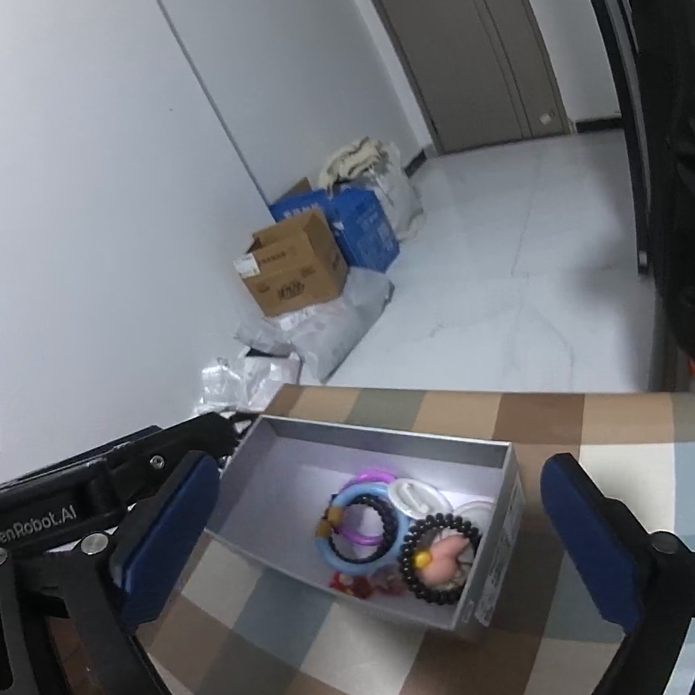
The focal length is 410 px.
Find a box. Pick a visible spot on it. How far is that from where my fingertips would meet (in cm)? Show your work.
Where the fingertips would meet: at (385, 451), depth ≈ 12.9 cm
Box: at (291, 266), depth ≈ 110.1 cm
Forward = object depth - fingertip depth = 110.1 - 12.9 = 97.2 cm
Right of the fingertips ≈ -25.2 cm
Down from the fingertips ≈ -23.8 cm
Distance = √(forward² + right² + down²) = √(97.2² + (-25.2)² + (-23.8)²) = 103.2 cm
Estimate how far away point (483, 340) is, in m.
0.985
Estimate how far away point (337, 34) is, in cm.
163.9
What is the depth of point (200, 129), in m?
1.055
